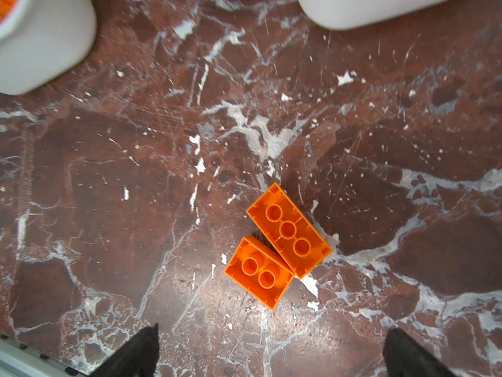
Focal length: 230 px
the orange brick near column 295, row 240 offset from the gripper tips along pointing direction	8.6 centimeters.
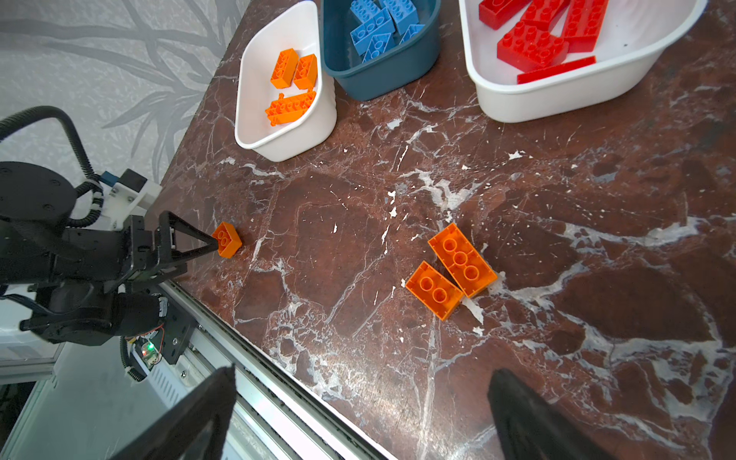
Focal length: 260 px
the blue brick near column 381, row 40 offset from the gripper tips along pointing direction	40.6 centimeters.
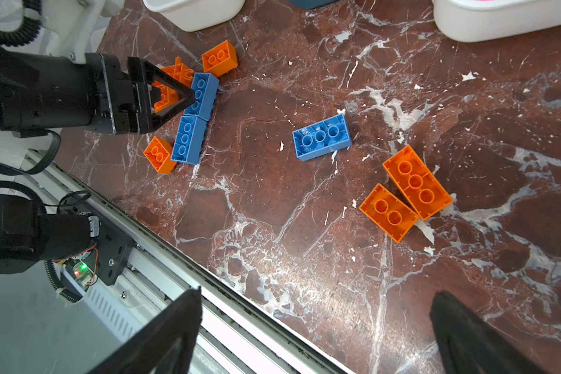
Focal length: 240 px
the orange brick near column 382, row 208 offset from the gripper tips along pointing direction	13.1 centimeters.
